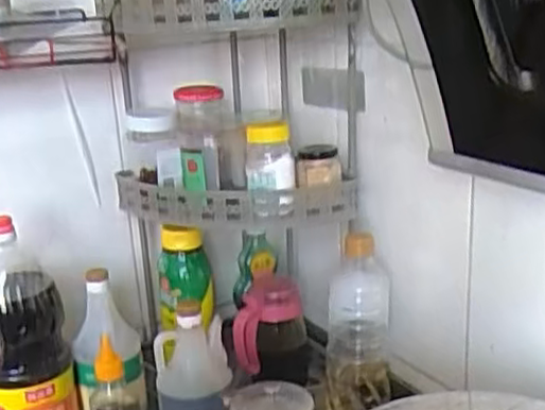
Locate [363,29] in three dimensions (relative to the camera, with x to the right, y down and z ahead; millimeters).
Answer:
(100, -191, 849)

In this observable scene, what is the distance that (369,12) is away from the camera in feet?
2.752

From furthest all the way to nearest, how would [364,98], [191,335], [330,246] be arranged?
[330,246]
[364,98]
[191,335]

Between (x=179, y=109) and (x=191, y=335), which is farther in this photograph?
(x=179, y=109)

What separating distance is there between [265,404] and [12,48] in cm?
45.0

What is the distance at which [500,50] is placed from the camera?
620mm

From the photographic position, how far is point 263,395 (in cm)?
76.8

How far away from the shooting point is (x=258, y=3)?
77.7 centimetres

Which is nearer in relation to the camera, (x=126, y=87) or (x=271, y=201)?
(x=271, y=201)

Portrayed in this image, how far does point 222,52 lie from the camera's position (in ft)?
3.337

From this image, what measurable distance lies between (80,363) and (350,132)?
44.5 centimetres

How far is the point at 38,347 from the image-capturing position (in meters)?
0.853

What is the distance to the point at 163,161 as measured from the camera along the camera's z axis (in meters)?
0.940

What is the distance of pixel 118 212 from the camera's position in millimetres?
989

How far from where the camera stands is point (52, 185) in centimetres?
96.1

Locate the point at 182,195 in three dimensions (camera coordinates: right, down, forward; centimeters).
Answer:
(-10.6, -1.0, 89.9)

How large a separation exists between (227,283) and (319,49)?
37.6 cm

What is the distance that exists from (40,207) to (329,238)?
1.277 feet

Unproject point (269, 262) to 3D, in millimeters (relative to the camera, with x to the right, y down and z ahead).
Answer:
(-4, 82, 1055)

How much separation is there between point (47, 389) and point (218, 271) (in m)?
0.322

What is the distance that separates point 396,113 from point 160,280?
1.199ft

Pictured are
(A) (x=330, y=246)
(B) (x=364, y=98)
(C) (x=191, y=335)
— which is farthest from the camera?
(A) (x=330, y=246)

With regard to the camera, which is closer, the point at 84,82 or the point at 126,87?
the point at 84,82
